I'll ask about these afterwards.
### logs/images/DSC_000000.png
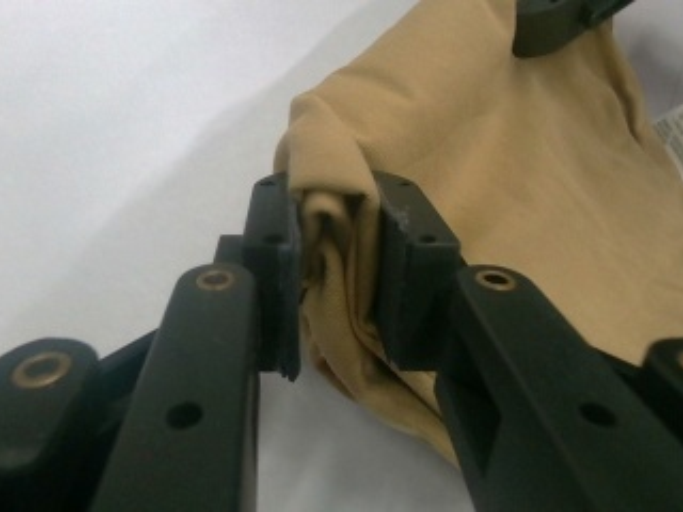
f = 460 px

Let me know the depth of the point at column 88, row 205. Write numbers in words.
Eleven centimetres.
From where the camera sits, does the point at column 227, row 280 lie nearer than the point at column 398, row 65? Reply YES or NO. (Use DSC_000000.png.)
YES.
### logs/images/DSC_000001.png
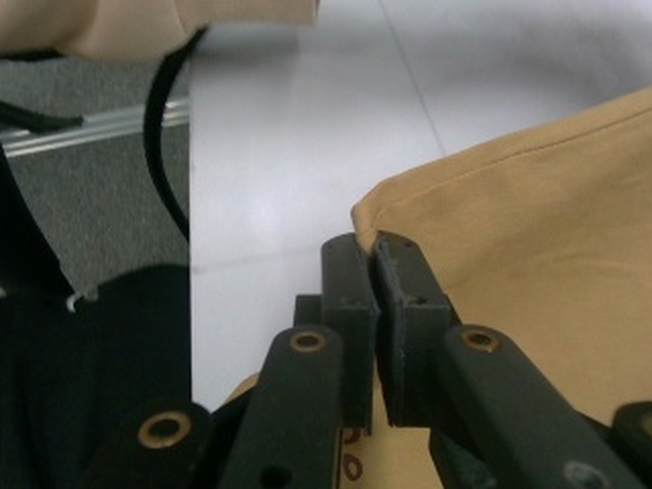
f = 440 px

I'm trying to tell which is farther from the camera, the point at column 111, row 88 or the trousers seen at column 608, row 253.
The point at column 111, row 88.
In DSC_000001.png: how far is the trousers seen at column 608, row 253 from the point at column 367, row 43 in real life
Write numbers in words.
Fifteen centimetres.
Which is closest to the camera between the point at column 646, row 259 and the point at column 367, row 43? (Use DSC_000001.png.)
The point at column 646, row 259.
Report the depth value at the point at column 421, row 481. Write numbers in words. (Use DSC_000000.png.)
Twelve centimetres.
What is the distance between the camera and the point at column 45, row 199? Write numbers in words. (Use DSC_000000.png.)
Eleven centimetres.
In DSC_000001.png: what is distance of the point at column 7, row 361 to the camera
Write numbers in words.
Twenty-three centimetres.
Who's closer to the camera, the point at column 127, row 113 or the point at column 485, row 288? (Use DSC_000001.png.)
The point at column 485, row 288.
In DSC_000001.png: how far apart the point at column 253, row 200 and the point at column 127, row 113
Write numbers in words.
One hundred eight centimetres.
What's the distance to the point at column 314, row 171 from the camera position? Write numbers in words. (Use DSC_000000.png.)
Ten centimetres.
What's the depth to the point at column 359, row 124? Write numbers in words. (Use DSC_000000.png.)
Eleven centimetres.
